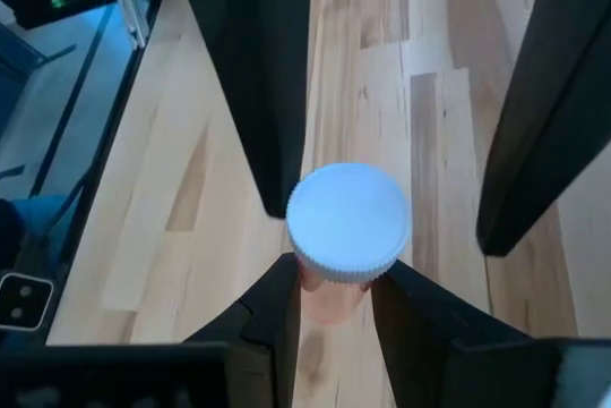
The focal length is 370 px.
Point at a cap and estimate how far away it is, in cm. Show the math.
Position in the image: (347, 209)
Endpoints: (286, 223), (410, 223)
Apparent size = 410 - 286 = 124 px
Physical size ≈ 2.5 cm
Distance = focal length × physical size / apparent size = 370 × 2.5 / 124 = 7.5 cm
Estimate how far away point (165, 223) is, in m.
0.330
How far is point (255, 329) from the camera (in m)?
0.063
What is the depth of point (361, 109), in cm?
30.7
